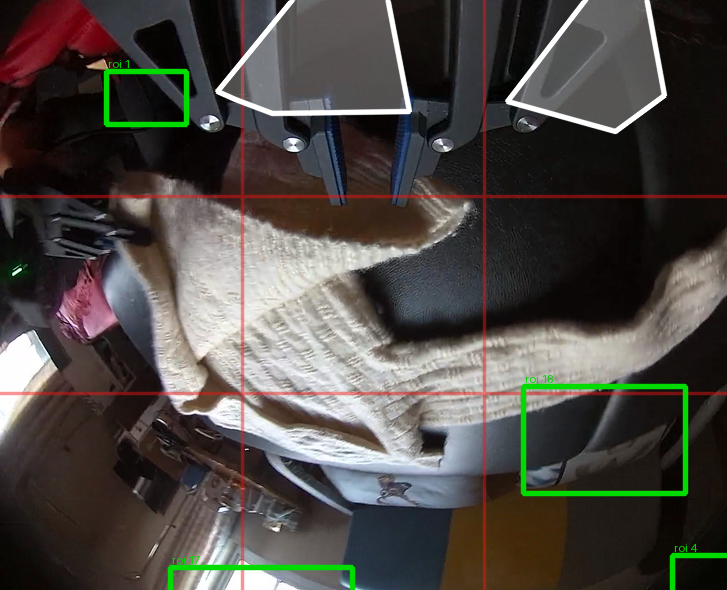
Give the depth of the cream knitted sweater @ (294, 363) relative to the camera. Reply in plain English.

The cream knitted sweater @ (294, 363) sits 271 mm from the camera.

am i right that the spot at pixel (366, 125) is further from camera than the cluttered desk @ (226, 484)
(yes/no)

no

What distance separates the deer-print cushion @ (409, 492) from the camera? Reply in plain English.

Along the camera's viewing axis, the deer-print cushion @ (409, 492) is 608 mm out.

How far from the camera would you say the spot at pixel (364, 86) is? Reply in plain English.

The spot at pixel (364, 86) appears at a camera distance of 146 mm.

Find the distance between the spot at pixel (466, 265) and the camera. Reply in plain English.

From where the picture was taken, the spot at pixel (466, 265) is about 183 mm away.

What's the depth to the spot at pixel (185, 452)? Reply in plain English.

The range from the camera to the spot at pixel (185, 452) is 1133 mm.

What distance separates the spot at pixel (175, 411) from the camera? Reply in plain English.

From the viewpoint of this photo, the spot at pixel (175, 411) is 1352 mm away.

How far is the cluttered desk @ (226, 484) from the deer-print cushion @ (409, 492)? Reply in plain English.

The actual distance between the cluttered desk @ (226, 484) and the deer-print cushion @ (409, 492) is close to 1026 mm.

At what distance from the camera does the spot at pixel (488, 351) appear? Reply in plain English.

From the lens, the spot at pixel (488, 351) is about 196 mm away.

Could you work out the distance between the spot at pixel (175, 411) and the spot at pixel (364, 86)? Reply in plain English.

The direct distance between the spot at pixel (175, 411) and the spot at pixel (364, 86) works out to 2031 mm.

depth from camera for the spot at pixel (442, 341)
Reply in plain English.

From the lens, the spot at pixel (442, 341) is about 209 mm away.

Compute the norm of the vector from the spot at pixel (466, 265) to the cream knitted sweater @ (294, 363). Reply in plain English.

From the spot at pixel (466, 265) to the cream knitted sweater @ (294, 363) it is 194 mm.

